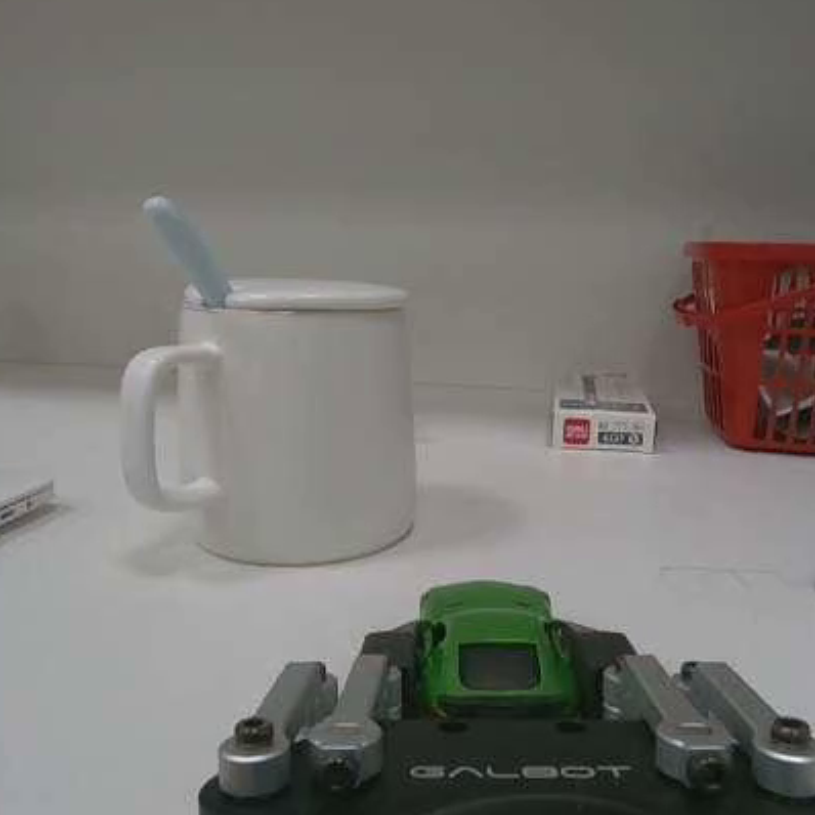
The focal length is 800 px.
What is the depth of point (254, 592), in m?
0.26
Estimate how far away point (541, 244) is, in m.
0.61
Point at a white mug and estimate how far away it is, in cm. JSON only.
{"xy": [295, 408], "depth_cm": 27.0}
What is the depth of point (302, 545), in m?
0.28
